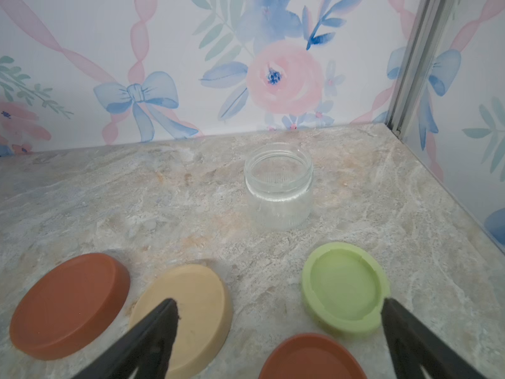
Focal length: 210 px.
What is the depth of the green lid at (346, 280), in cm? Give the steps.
True size ≈ 7.5 cm
Opposite edges: (332, 328), (357, 246)
Apparent size = √((357 − 332)² + (328 − 246)²) = 86 px
Depth = focal length × true size ÷ apparent size = 210 × 7.5 ÷ 86 = 18.3 cm
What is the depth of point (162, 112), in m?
0.416
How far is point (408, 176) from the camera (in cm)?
31.8
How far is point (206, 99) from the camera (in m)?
0.410
